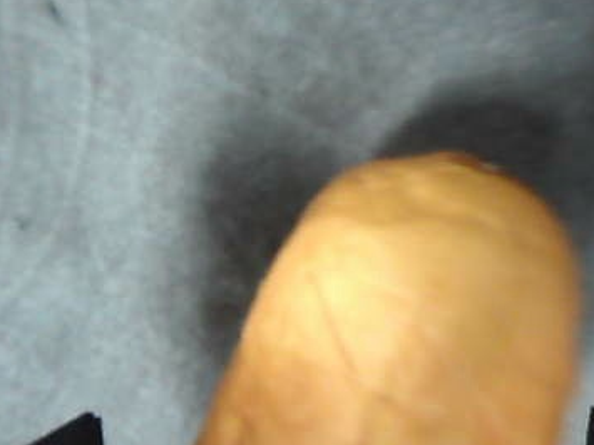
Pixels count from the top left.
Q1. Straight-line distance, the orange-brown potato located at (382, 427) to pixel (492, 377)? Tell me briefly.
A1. Roughly 0.016 m.

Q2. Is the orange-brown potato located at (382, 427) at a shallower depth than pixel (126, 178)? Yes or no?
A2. yes

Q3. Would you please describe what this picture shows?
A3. A slightly blurry close-up shows a rounded, orange-brown object that looks like a potato or sweet potato over a grey, scuffed surface, with dark gripper tips just visible at the edges.

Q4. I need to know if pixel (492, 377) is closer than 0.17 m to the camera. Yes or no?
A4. yes

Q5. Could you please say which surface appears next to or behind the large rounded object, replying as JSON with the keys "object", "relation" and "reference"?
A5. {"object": "orange-brown rounded object", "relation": "in front of", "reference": "grey surface"}

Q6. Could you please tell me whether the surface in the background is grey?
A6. Yes, the background surface is grey.

